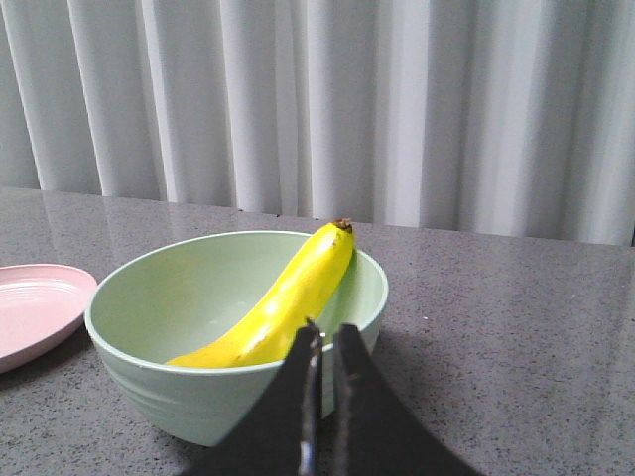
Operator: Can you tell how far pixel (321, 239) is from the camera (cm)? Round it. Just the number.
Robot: 37
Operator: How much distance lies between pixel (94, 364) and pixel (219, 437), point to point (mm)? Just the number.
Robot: 188
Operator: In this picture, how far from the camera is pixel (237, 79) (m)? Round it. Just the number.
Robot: 0.73
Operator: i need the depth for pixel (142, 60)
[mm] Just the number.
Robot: 801
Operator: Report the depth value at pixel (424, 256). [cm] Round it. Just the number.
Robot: 60
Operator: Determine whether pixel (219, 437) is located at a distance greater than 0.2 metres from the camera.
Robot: Yes.
